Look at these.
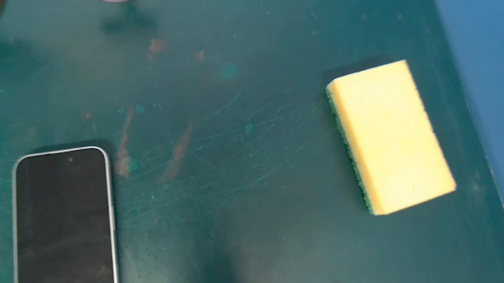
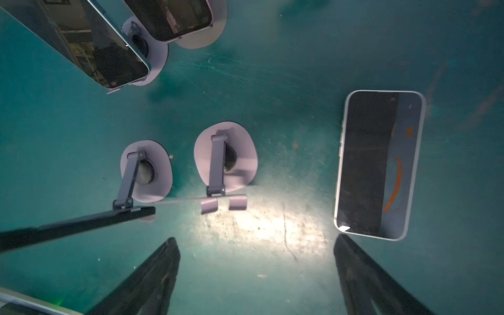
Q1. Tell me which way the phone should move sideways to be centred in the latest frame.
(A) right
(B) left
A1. B

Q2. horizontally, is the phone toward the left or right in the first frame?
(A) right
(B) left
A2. B

